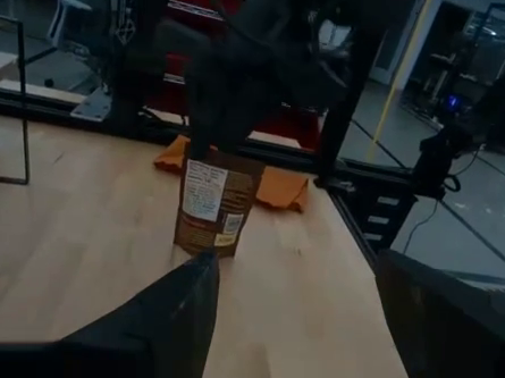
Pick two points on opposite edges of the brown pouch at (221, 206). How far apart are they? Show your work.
Real span ≈ 7.2 cm
Edge pixels: (179, 195), (247, 213)
Span in the image = √((247 − 179)² + (213 − 195)²) = 70 px
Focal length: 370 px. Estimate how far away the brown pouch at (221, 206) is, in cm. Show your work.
Distance from the camera = focal length × real span / span in the image = 370 × 7.2 / 70 = 38.1 cm
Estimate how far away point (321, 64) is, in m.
0.284
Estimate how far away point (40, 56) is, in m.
3.191
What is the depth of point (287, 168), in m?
0.685
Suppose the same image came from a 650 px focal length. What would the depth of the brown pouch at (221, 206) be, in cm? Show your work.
Distance from the camera = focal length × real span / span in the image = 650 × 7.2 / 70 = 66.9 cm
